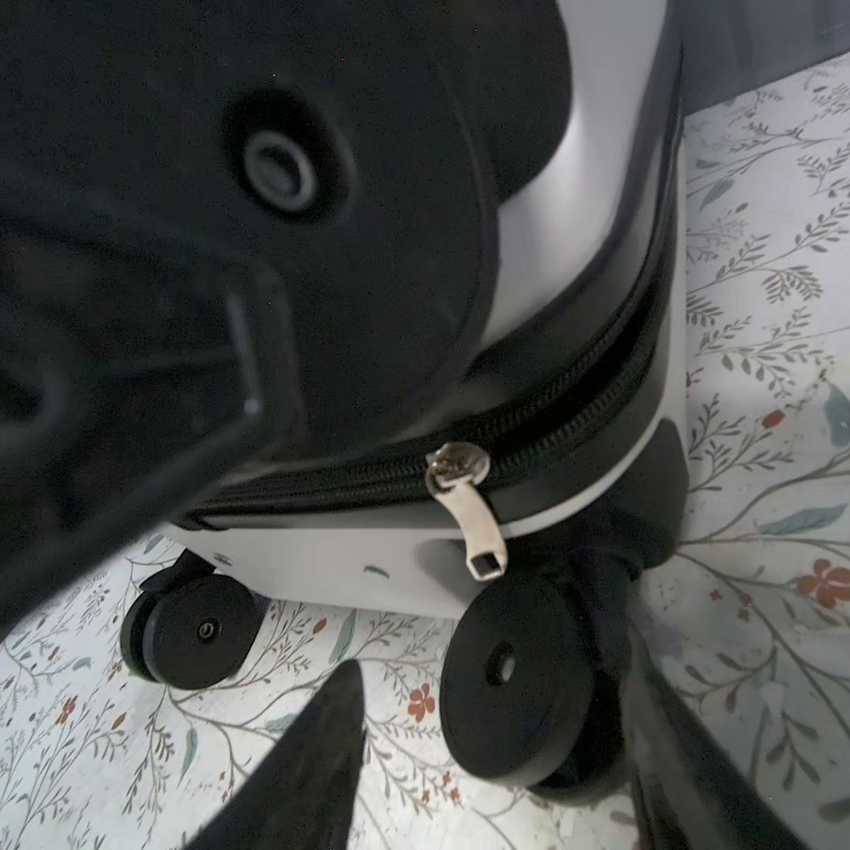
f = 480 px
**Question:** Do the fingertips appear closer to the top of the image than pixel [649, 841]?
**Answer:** Yes.

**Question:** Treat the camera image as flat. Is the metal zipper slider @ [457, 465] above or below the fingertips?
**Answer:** Above.

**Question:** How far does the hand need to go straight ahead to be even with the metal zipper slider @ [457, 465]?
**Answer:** 2.6 centimetres.

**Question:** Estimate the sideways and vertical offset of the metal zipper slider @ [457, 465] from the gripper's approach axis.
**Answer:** 0.7 centimetres left, 3.2 centimetres up.

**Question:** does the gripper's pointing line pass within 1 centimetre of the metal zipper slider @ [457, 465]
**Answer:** No.

